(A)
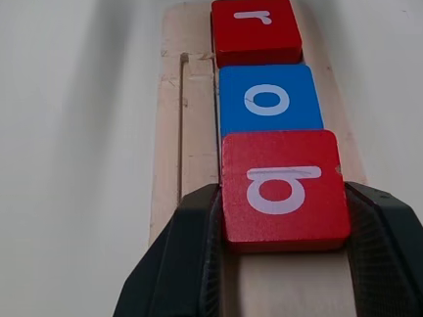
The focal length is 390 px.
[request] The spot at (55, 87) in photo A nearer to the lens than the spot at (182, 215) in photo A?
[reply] No
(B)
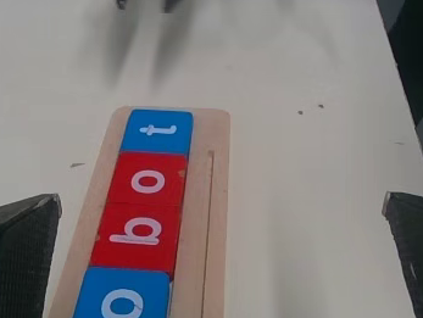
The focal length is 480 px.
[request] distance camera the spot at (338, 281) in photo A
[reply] 88 millimeters
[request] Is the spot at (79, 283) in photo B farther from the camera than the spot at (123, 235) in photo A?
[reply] Yes
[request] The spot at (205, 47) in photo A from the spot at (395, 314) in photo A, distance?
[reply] 114 millimeters
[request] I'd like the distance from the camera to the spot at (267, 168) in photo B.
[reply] 240 millimeters
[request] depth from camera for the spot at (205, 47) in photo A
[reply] 147 millimeters
